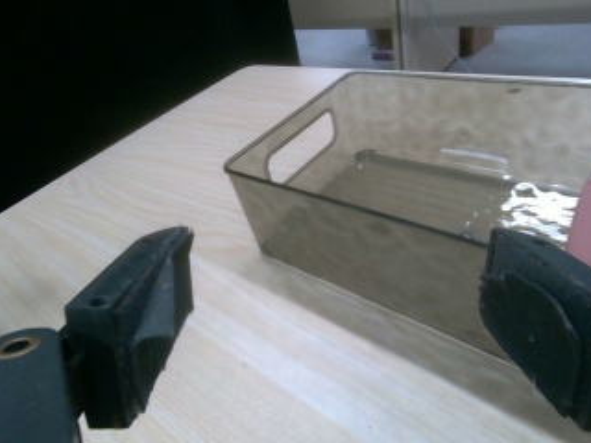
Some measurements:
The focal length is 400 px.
Q: Can the camera see the bin right now? True or false?
A: True
Q: I want the one farther from the camera, point (36, 144) or point (414, 401). Reply in plain English.
A: The farther one is point (36, 144).
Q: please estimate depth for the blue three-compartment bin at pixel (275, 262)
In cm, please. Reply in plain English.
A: I can't see the blue three-compartment bin here.
Q: Tell me the distance from the viewpoint to point (516, 371). In cm, please. Reply in plain English.
A: Depth: 19.4 cm.
